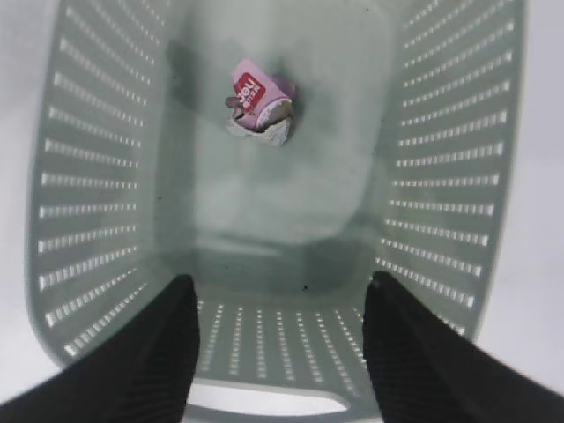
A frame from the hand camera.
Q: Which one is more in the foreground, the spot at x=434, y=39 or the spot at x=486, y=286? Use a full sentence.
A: For the spot at x=434, y=39 versus the spot at x=486, y=286, closer to the camera is the spot at x=486, y=286.
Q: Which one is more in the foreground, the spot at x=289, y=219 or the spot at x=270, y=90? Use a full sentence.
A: For the spot at x=289, y=219 versus the spot at x=270, y=90, closer to the camera is the spot at x=270, y=90.
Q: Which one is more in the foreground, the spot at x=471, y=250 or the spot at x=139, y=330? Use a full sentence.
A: For the spot at x=471, y=250 versus the spot at x=139, y=330, closer to the camera is the spot at x=139, y=330.
